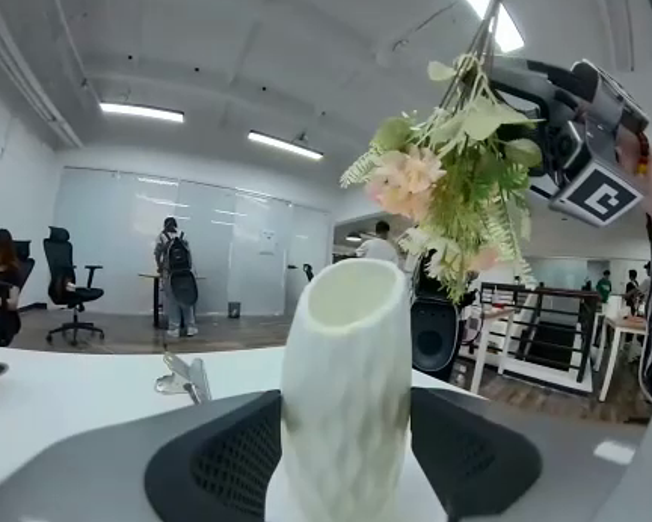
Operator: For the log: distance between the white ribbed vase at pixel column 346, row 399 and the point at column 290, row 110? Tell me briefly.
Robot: Just about 4.30 m.
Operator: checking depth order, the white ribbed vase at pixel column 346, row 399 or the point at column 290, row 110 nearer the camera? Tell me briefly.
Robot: The white ribbed vase at pixel column 346, row 399.
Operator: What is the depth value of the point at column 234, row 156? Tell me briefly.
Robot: 4.10 m or so.
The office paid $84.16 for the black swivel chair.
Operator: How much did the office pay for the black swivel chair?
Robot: The office paid $84.16 for it.
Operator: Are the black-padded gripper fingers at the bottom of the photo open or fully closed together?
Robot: Open, spread apart
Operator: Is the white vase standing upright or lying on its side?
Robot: Standing upright
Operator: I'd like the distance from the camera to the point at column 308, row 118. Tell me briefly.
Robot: It's 3.66 m away.
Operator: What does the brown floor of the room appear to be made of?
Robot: It looks like wood or wood-effect planks.
